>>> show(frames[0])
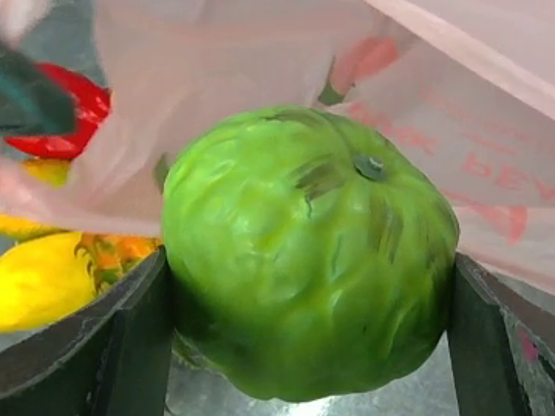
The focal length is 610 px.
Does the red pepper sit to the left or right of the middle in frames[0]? Left.
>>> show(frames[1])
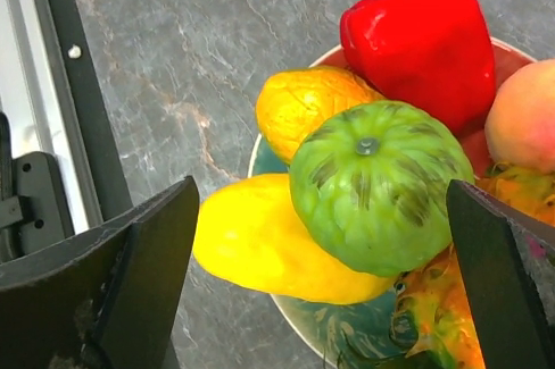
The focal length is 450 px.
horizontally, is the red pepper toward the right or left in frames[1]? Right.
